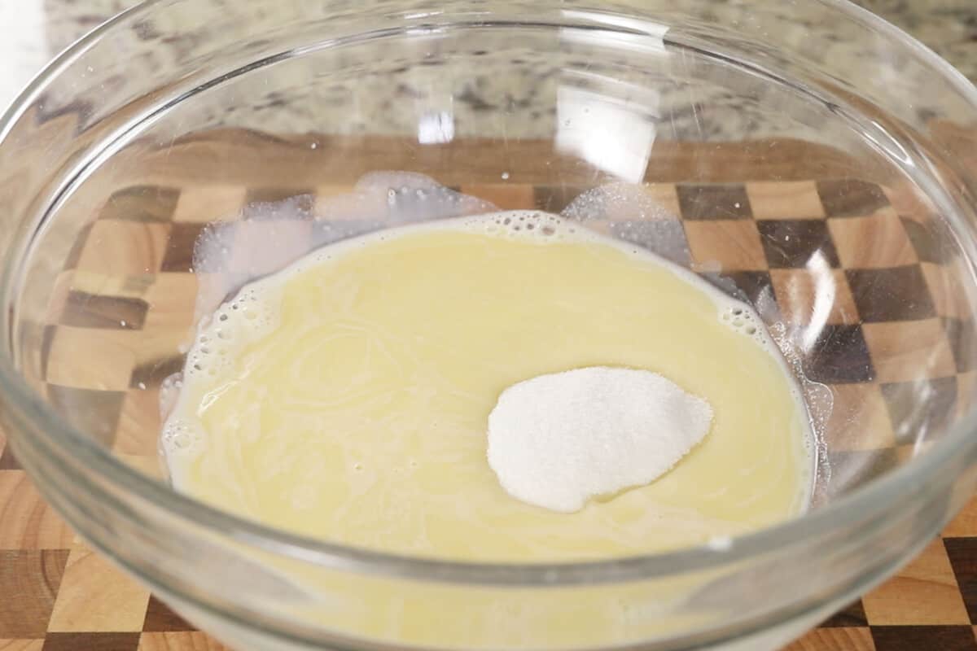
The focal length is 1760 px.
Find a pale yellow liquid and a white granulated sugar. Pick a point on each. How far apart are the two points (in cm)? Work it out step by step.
Pale yellow liquid: pixel (433, 373), depth ≈ 50.7 cm
White granulated sugar: pixel (590, 434), depth ≈ 48.2 cm
Offset across the image ≈ 4.7 cm
Depth offset = 50.7 - 48.2 = 2.5 cm
Distance = √(offset across the image² + depth offset²) = √(4.7² + 2.5²) = 5.3 cm
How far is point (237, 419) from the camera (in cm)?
49.3
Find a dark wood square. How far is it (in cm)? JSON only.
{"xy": [891, 294], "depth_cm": 50.6}
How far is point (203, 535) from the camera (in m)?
0.374
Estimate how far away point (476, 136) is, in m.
0.559
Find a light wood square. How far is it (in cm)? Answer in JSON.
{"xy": [918, 593], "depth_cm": 49.0}
